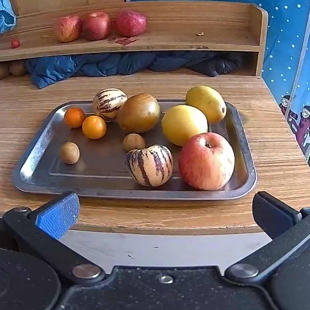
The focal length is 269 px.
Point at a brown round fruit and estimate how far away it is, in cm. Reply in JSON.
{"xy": [139, 113], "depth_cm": 36.6}
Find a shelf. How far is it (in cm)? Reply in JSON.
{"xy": [262, 25], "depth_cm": 47.6}
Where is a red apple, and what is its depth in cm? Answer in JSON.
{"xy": [207, 161], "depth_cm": 27.0}
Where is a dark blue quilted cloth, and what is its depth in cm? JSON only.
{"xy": [123, 63], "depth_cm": 55.1}
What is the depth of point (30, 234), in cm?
7.0
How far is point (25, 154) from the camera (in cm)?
33.8
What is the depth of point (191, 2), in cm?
55.3
